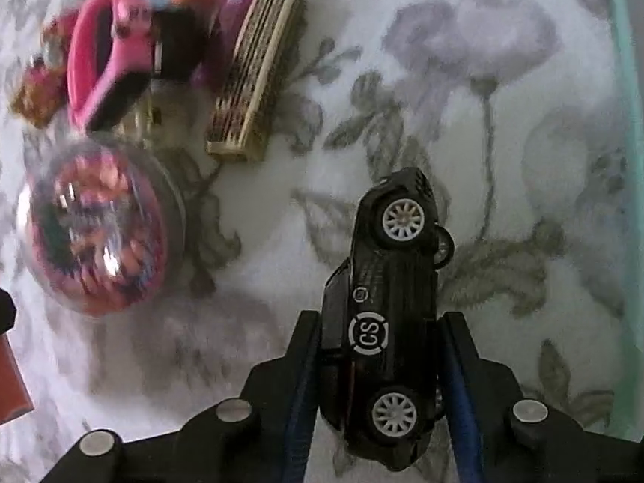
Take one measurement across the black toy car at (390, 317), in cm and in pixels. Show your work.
Actual size ≈ 2.8 cm
Endpoints: (322, 313), (433, 321)
Size in pixels = sqrt((433 - 322)^2 + (321 - 313)^2) = 111 px
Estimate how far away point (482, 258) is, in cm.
14.7
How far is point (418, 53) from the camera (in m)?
0.174
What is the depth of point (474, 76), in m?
0.165
